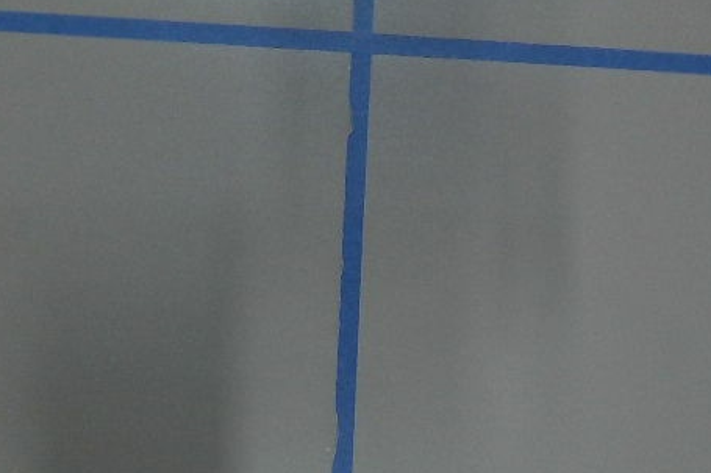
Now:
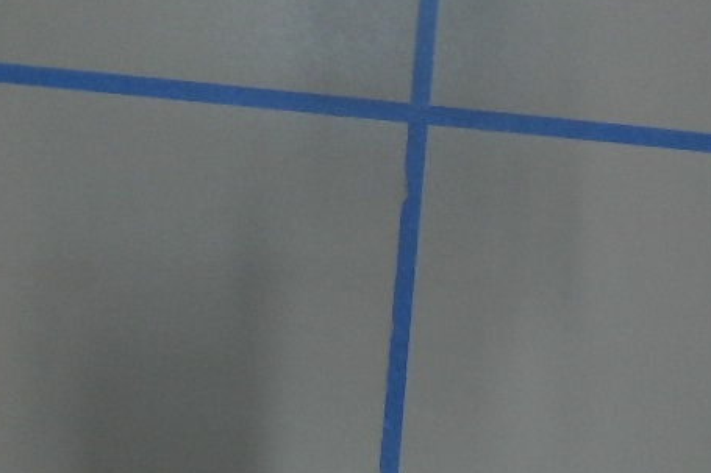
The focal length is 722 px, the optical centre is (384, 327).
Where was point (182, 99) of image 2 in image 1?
[114, 36]
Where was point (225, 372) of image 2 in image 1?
[174, 318]
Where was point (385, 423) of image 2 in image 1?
[340, 365]
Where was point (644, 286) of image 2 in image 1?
[601, 214]
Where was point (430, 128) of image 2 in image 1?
[374, 58]
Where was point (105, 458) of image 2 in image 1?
[54, 411]
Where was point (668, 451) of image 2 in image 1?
[630, 382]
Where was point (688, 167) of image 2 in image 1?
[643, 89]
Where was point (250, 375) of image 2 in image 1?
[200, 320]
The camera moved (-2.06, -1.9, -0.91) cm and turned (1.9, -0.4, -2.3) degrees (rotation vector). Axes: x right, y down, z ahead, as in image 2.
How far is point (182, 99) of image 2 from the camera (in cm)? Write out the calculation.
In image 1: (114, 36)
Lens distortion: small
With the camera's turn undone = (114, 36) rotated by (-1.9, 0.4, 2.3) degrees = (134, 54)
Disparity in x = 134 - 182 = -48 px
Pixels from centre = 134 - 384 = -250 px
Depth = (focal length * move right - pixels from centre * move ahead) / disparity = (722 * (-2.06) - (-250) * (-0.91)) / (-48) = (-1487.32 - 227.5) / (-48) = -1714.82 / (-48) = 35.7 cm
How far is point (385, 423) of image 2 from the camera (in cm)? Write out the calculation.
In image 1: (340, 365)
Lens distortion: small
With the camera's turn undone = (340, 365) rotated by (-1.9, 0.4, 2.3) degrees = (343, 387)
Disparity in x = 343 - 385 = -42 px
Pixels from centre = 343 - 384 = -41 px
Depth = (focal length * move right - pixels from centre * move ahead) / disparity = (722 * (-2.06) - (-41) * (-0.91)) / (-42) = (-1487.32 - 37.31) / (-42) = -1524.63 / (-42) = 36.3 cm
